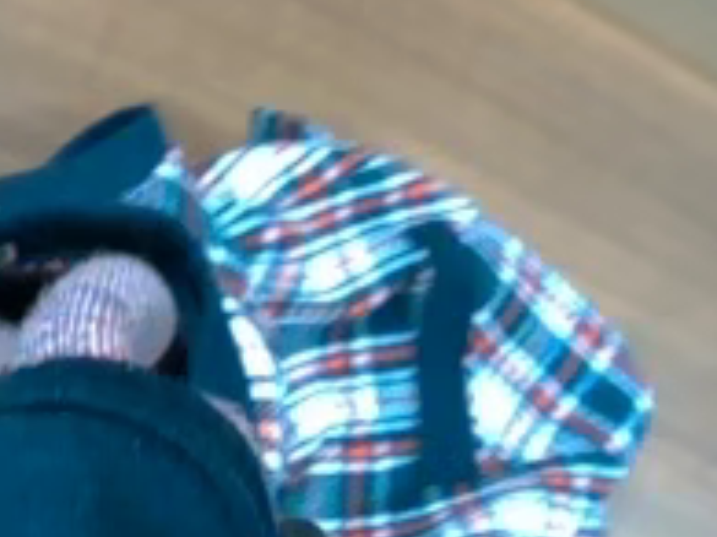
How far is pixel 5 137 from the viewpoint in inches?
20.02

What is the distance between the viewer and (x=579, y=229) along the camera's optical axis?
25.67 inches

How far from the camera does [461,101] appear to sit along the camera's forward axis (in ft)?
2.096

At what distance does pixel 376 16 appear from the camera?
626 mm

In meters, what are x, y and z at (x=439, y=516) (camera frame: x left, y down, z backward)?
(-0.033, 0.108, -0.541)

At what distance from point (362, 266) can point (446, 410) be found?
0.075 meters

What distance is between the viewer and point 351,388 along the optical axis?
1.796ft

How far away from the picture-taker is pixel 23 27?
52.6 centimetres

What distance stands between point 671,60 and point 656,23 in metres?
0.031

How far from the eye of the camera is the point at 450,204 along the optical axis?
22.97 inches

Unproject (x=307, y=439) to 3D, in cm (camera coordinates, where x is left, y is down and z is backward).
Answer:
(2.4, 7.4, -53.1)

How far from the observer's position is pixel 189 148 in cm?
55.1

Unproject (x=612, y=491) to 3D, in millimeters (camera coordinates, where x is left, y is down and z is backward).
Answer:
(-123, 108, -616)

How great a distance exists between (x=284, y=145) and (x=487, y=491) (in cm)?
18.1

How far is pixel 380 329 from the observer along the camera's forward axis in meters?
0.557
